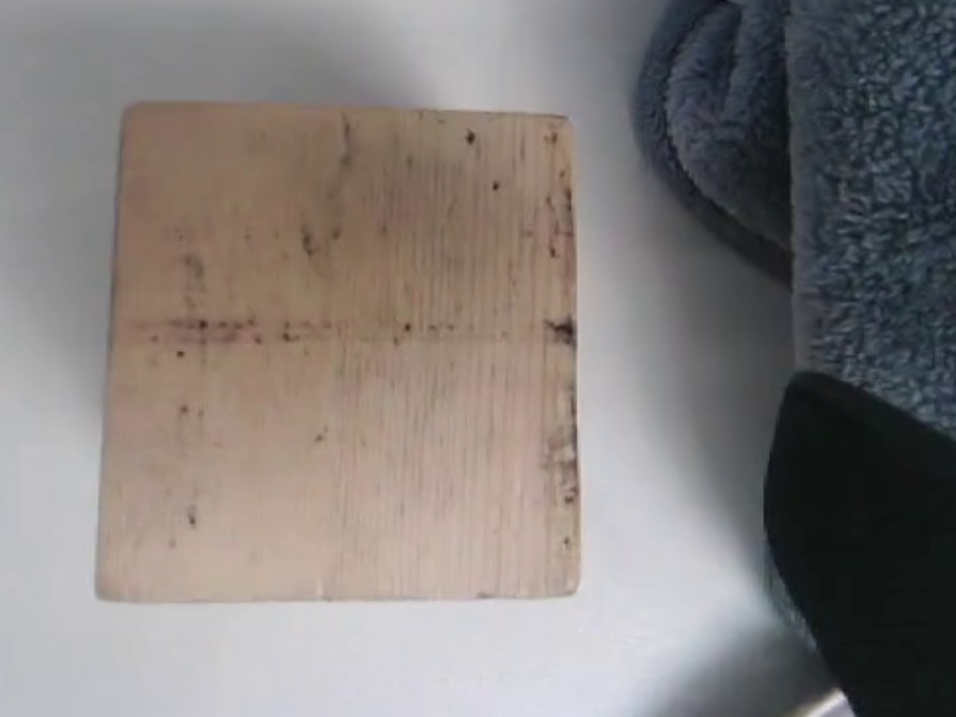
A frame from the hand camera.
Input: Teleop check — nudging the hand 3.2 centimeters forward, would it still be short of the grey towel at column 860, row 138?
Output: Yes.
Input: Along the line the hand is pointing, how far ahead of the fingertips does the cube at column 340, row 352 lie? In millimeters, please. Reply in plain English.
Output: The remaining forward travel before the fingers are even with the cube at column 340, row 352 is 39 millimeters.
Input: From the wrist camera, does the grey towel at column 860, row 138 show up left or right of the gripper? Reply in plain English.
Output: Horizontally, the grey towel at column 860, row 138 is offset from the gripper to the right.
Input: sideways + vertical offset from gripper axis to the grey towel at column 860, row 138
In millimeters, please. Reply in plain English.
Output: To center the grey towel at column 860, row 138 on the tool axis, the gripper moves 87 millimeters to the right and 27 millimeters up.
